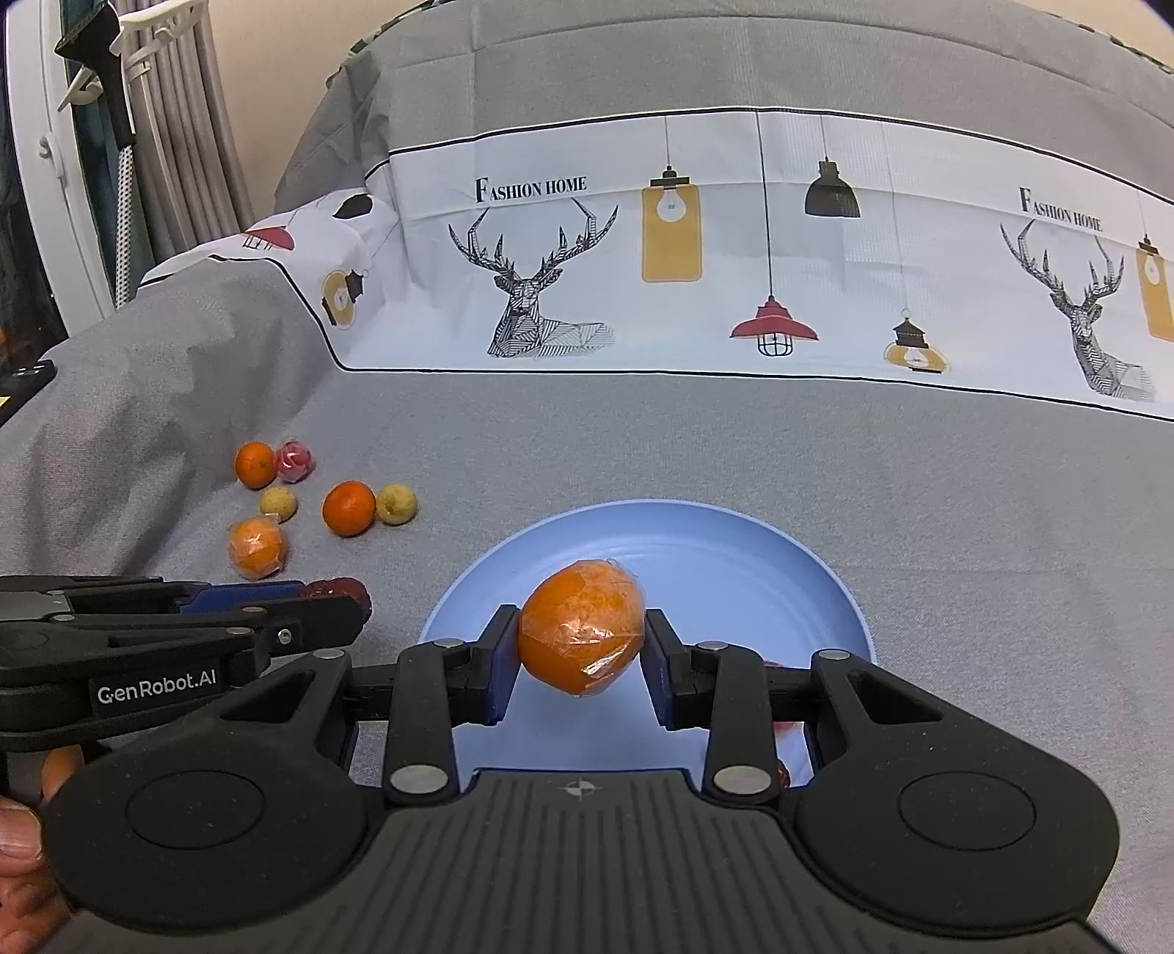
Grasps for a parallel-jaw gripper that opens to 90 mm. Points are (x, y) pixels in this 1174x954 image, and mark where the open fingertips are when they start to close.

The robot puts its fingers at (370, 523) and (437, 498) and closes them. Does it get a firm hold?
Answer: No

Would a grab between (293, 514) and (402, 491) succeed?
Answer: No

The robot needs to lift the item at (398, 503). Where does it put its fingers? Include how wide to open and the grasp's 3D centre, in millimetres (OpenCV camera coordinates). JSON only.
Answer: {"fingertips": [[320, 526], [430, 512]], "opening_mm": 82, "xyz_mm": [-136, 19, 343]}

